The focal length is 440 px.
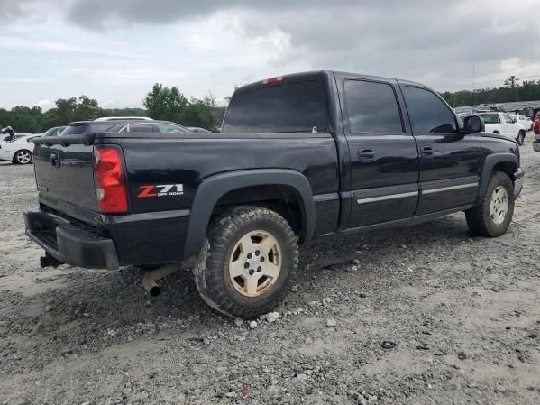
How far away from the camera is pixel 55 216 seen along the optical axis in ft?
11.1

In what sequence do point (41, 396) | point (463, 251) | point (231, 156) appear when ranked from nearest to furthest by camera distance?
point (41, 396) → point (231, 156) → point (463, 251)

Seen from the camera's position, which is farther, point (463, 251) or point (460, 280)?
point (463, 251)

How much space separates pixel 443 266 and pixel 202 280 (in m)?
2.59

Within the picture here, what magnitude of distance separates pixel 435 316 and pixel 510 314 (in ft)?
1.81

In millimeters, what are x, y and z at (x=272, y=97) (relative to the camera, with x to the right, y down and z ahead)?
(26, -998, 4202)

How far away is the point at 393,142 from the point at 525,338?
1947mm

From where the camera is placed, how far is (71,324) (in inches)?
131

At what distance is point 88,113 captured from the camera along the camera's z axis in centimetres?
7893

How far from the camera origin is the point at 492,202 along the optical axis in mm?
5228

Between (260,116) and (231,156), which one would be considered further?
(260,116)

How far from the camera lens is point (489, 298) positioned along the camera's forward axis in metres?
3.55

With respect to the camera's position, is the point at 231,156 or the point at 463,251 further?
the point at 463,251

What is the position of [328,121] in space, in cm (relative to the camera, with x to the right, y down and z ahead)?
(49, -68, 371)

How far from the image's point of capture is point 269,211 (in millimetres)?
3237

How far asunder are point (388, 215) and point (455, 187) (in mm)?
1089

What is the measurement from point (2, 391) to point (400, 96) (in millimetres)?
3977

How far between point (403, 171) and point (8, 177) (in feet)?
44.9

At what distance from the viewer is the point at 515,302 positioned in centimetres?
344

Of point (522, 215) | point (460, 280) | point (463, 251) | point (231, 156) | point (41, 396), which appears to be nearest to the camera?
point (41, 396)

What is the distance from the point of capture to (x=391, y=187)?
4035 millimetres

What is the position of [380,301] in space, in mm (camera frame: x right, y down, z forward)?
(899, 803, 3563)

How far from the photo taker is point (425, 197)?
438cm
